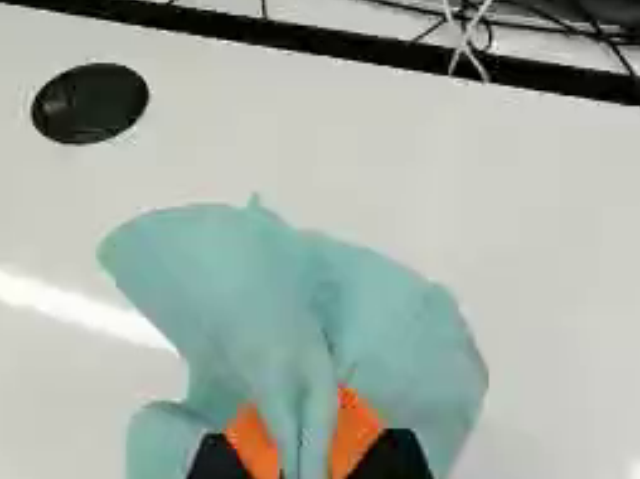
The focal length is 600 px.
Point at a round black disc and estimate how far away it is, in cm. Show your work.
Position in the image: (89, 104)
Opposite edges: (33, 122), (145, 85)
Size in the image = √((145 − 33)² + (122 − 85)²) = 118 px
Actual size ≈ 8.9 cm
Depth = focal length × actual size ÷ size in the image = 600 × 8.9 ÷ 118 = 45.3 cm
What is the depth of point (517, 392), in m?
0.329
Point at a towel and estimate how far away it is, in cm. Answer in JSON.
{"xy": [280, 313], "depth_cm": 16.3}
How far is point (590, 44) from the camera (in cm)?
46.3
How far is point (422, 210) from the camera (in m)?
0.393
